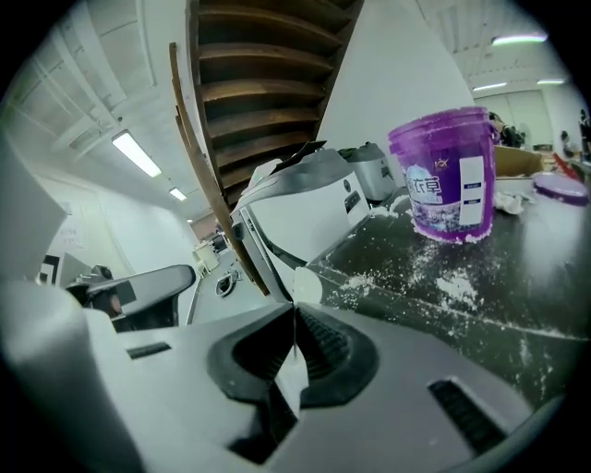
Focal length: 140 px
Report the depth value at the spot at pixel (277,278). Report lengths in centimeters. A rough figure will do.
66 cm

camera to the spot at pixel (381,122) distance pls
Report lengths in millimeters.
904 mm

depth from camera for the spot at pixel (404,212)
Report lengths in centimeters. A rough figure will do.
27 cm

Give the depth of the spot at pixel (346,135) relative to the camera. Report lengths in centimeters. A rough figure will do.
122 cm

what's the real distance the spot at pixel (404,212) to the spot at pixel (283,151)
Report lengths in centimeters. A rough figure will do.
163 cm

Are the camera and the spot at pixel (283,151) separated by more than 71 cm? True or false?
true

